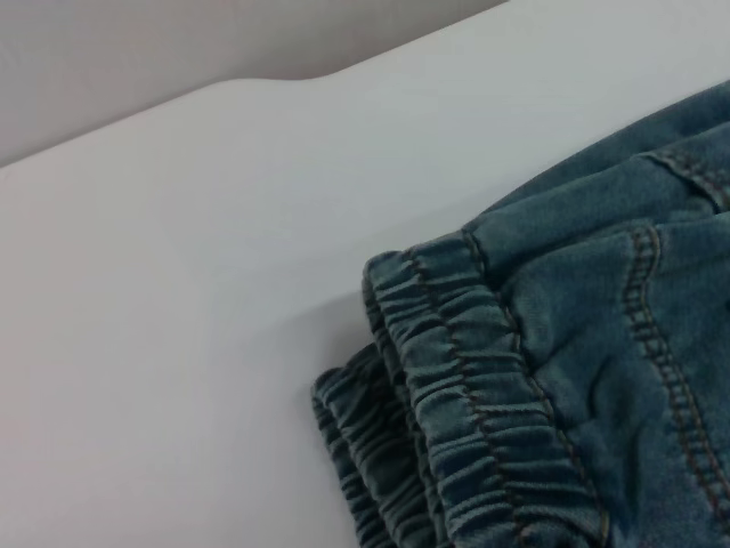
quick q: the spot at pixel (527,176) farther from cam than the spot at pixel (639,184)?
=> Yes
Say the depth of the spot at pixel (16,305). In mm, please. Roughly is fine.
=> Approximately 327mm
Tell me the distance from the camera to the spot at pixel (89,268). In mm, please. Roughly is fine.
=> Approximately 330mm
How far into the scene is the spot at pixel (220,393), counting from the camera? In mm, please. Roughly is fine.
=> Approximately 290mm
